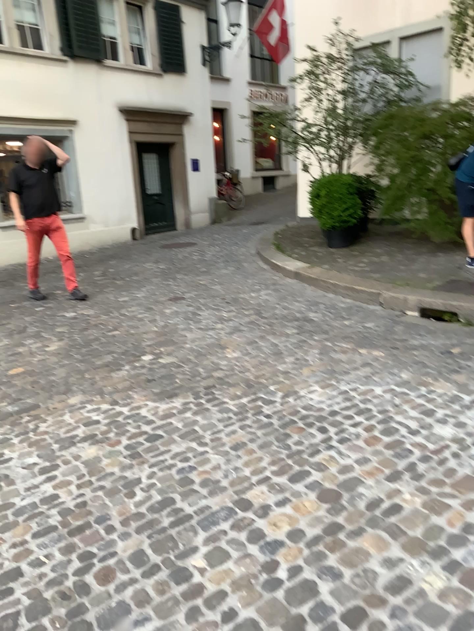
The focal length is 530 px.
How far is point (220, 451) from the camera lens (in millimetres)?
2758

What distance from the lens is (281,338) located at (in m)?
4.41

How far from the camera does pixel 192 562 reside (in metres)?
2.00

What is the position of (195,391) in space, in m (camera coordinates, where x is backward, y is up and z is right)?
(-3.48, -0.52, -0.28)

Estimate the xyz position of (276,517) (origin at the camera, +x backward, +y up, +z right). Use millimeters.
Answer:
(-2213, -858, 162)

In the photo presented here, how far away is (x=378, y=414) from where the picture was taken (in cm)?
299

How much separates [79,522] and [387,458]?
57.4 inches

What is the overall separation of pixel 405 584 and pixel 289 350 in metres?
2.38

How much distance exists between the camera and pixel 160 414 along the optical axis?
10.5ft

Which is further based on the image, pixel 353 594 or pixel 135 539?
pixel 135 539

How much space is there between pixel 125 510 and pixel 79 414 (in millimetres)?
1087

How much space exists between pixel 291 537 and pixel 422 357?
2092 millimetres

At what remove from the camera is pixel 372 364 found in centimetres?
370

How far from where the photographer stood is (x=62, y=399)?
3504 mm

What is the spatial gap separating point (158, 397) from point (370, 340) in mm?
1793

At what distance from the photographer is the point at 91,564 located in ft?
6.69

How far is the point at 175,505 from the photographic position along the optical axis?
7.70 ft

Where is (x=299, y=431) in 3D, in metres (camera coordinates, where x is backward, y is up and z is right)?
(-2.89, -0.65, 0.33)

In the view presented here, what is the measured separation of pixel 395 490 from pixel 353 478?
197 mm
